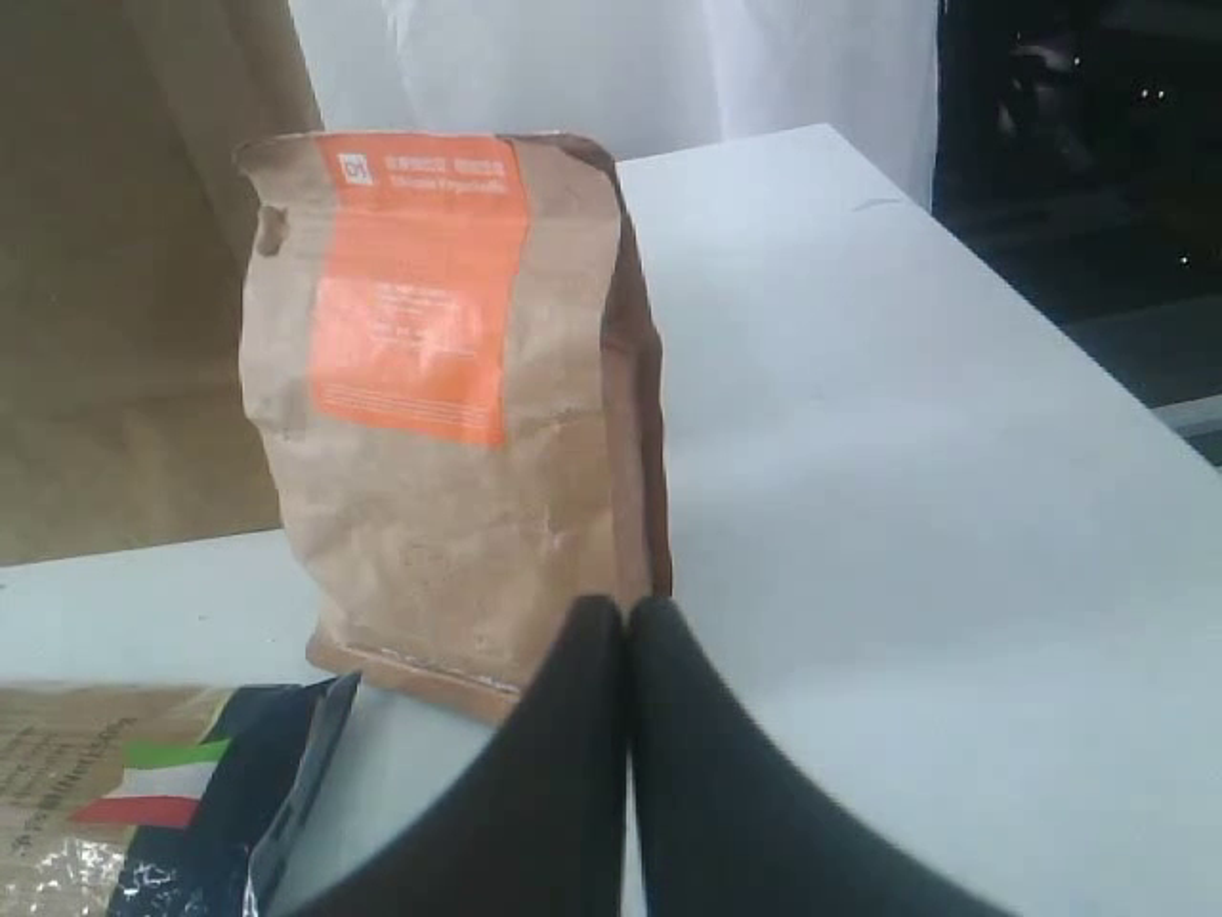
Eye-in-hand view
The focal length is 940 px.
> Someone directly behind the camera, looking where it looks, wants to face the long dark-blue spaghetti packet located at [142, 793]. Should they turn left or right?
left
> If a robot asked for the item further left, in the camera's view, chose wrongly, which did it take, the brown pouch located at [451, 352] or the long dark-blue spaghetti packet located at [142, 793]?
the brown pouch
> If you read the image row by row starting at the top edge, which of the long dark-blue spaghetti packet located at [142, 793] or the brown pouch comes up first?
the brown pouch
